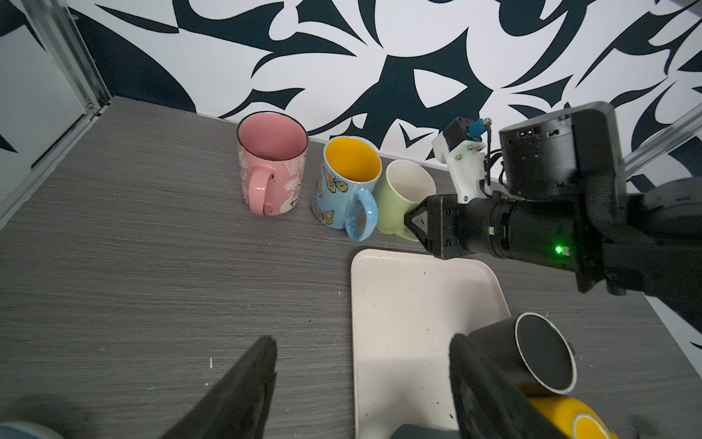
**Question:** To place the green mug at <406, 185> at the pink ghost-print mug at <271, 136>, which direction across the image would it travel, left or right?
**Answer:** left

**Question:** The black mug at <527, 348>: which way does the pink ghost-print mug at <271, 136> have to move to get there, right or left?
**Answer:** right

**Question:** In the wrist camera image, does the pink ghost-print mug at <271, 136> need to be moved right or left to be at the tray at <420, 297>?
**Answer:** right

